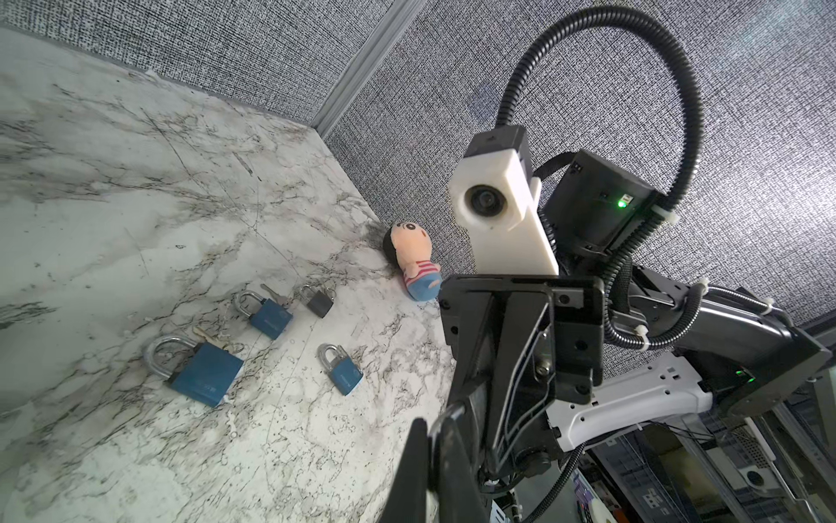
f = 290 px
Judging sizes from this photo as if everything were the same distance away, would you overestimate or underestimate the size of the small blue padlock at (344, 373) relative to the large blue padlock at (204, 380)?

underestimate

Is it true that the large blue padlock at (204, 380) is closer to the camera than the small black padlock at (320, 300)?

yes

Rotate this image 180 degrees: would the large blue padlock at (204, 380) then appear lower than the small black padlock at (320, 300)?

no

In the camera image, does the small black padlock at (320, 300) fail to be on the gripper's left?

no

Turn the picture a quarter turn clockwise: would the large blue padlock at (204, 380) be below or above the small blue padlock at (344, 373)?

above

If the gripper sweeps from the far left of the camera view to the far right, does it pass the small blue padlock at (344, 373) before or after passing its current position?

before

